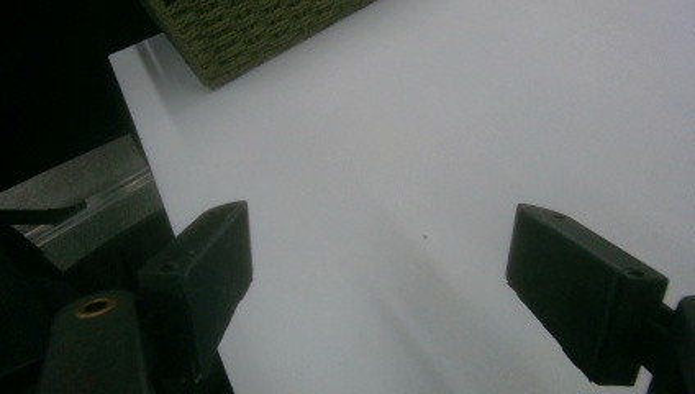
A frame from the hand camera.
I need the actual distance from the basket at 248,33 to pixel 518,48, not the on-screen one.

24.1 cm

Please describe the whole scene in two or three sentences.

A plain white surface fills most of the view, with part of a green woven basket resting on it at the top. Two dark gripper fingers extend into the view from the lower left and lower right, with nothing held between them. Beyond the left edge of the surface, a dark area and a patch of grey floor are visible.

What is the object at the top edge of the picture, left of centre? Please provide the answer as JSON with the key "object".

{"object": "woven green basket"}

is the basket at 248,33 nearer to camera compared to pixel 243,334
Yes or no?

No

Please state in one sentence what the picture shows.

The picture shows two dark gripper fingers held open above a white surface, with the corner of a woven green basket at the top edge.

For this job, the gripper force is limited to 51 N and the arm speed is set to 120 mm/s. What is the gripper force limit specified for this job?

The gripper force limit is 51 N.

